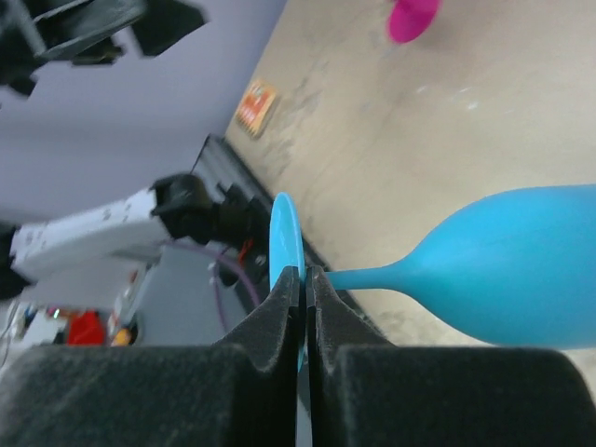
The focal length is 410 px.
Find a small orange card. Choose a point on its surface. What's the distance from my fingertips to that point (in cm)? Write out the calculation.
Where the fingertips would meet: pixel (303, 271), depth ~ 15.0 cm
Small orange card: pixel (260, 98), depth ~ 69.5 cm
Ahead = object depth - fingertip depth = 69.5 - 15.0 = 54.5 cm
Right of the fingertips ~ -8.0 cm
Down from the fingertips ~ -24.2 cm
Distance = sqrt(ahead**2 + right**2 + down**2) = sqrt(54.5**2 + (-8.0)**2 + (-24.2)**2) = 60.2 cm
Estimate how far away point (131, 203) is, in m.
0.54
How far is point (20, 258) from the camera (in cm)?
51.2
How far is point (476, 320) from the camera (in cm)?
16.8
